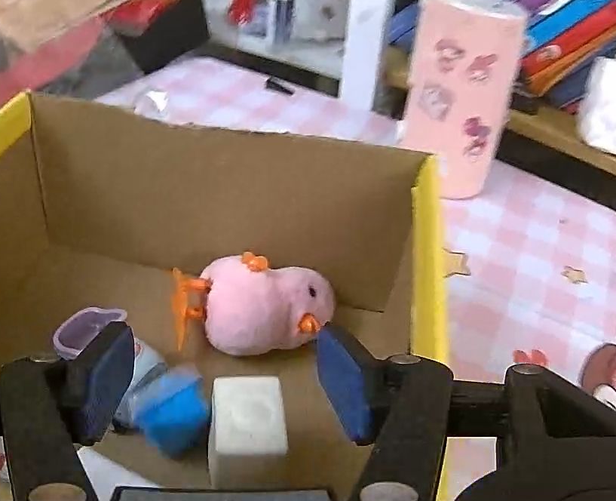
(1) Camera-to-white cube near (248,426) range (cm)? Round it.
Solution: around 22 cm
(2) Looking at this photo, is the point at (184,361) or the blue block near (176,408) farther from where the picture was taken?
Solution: the point at (184,361)
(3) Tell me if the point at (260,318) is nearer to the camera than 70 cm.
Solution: yes
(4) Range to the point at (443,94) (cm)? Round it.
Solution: around 42 cm
